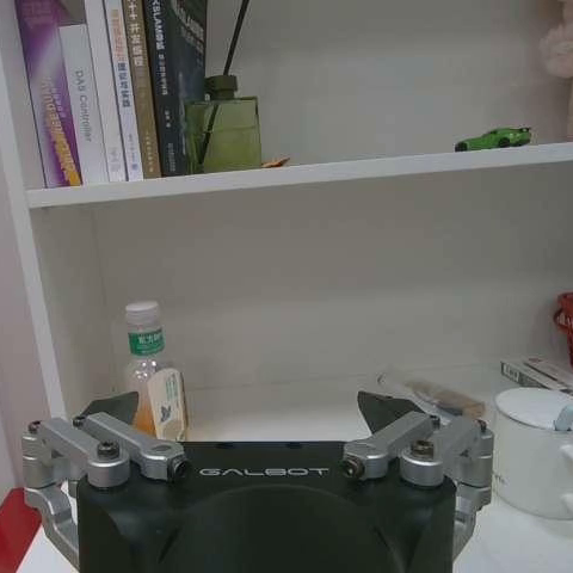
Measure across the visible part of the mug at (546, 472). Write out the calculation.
Physical size ~ 12.2 cm
Opposite edges: (546, 389), (546, 517)
Size in the image = 517 - 389 = 128 px
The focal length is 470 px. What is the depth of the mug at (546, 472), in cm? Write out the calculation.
Distance from the camera = focal length * physical size / size in the image = 470 * 12.2 / 128 = 44.8 cm
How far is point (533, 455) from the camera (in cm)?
43.5
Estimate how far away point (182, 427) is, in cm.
58.1
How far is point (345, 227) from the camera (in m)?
0.731
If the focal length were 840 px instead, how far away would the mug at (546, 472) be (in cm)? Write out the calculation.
Distance from the camera = focal length * physical size / size in the image = 840 * 12.2 / 128 = 80.1 cm
